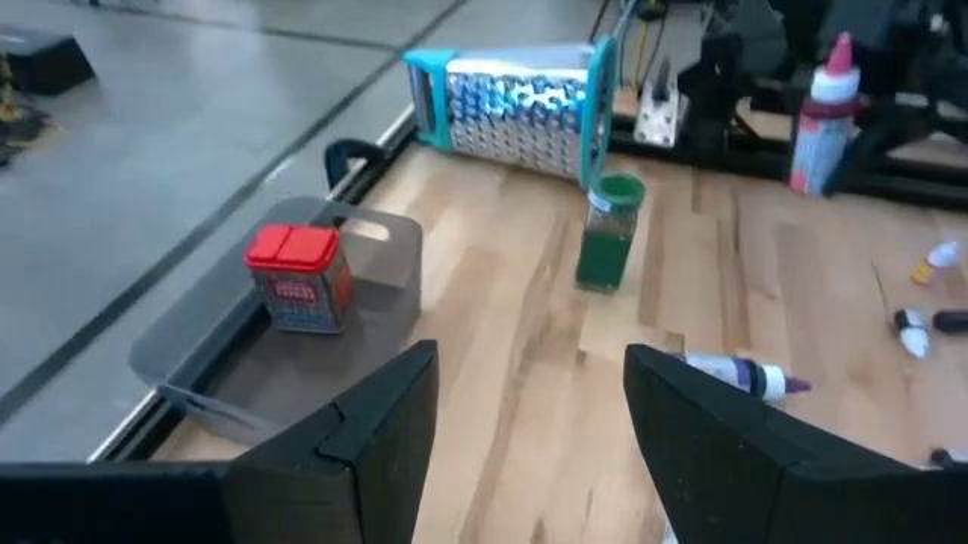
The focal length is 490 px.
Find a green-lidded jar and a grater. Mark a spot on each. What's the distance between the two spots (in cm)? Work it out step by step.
Green-lidded jar: pixel (616, 194), depth: about 40.0 cm
Grater: pixel (511, 105), depth: about 53.1 cm
Difference in the image plane: about 14.3 cm
Depth difference = 53.1 - 40.0 = 13.1 cm
Straight-line distance = sqrt(difference in the image plane^2 + depth difference^2) = sqrt(14.3^2 + 13.1^2) = 19.4 cm
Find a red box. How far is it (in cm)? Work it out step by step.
Pixel: (294, 257)
Edges: (254, 279), (350, 279)
Apparent span = 350 - 254 = 96 px
Real span: about 7.2 cm
Distance from the camera = focal length * real span / apparent span = 490 * 7.2 / 96 = 36.8 cm
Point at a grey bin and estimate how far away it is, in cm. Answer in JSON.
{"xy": [247, 375], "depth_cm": 39.5}
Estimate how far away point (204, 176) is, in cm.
199.6
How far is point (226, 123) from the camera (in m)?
2.288
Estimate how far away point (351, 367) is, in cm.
40.2
